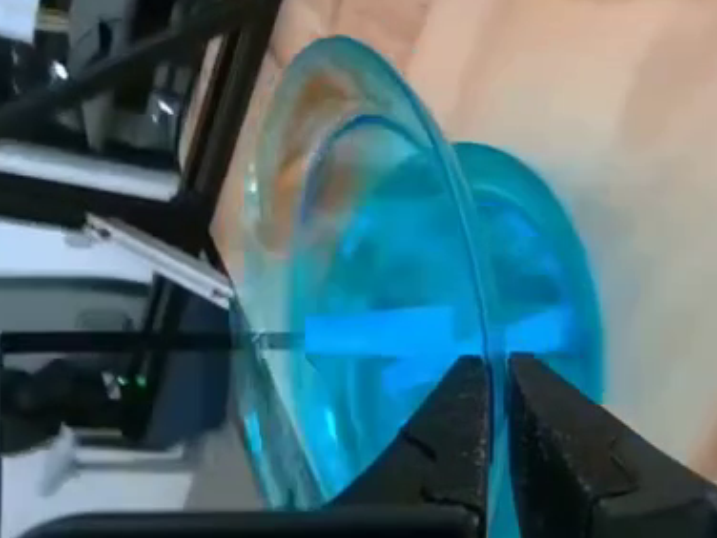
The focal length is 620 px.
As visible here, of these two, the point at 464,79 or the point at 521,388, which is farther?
the point at 464,79

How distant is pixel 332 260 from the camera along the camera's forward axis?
19.6cm

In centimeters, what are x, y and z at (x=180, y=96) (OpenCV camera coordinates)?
(-20.4, -20.1, 75.1)

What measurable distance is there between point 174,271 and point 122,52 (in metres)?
0.194

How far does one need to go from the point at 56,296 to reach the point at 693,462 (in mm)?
1995

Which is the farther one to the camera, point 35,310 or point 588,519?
point 35,310

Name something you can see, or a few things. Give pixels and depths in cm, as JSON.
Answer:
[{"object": "translucent teal-blue round plastic plate", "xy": [370, 218], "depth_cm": 18.1}]

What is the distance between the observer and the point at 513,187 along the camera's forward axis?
19.5 centimetres

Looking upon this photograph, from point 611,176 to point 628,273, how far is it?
31mm

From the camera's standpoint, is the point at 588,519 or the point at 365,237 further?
the point at 365,237

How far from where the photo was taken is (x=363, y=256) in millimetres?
183

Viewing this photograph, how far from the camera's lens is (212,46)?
633mm

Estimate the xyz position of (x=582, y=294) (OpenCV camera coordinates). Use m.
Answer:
(0.066, 0.008, 0.175)

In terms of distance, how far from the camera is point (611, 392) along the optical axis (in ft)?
0.547

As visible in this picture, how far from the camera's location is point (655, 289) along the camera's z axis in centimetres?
15.9

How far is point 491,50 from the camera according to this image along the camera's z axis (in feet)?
0.764

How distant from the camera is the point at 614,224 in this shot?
17.3 cm

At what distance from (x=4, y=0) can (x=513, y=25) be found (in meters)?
3.361
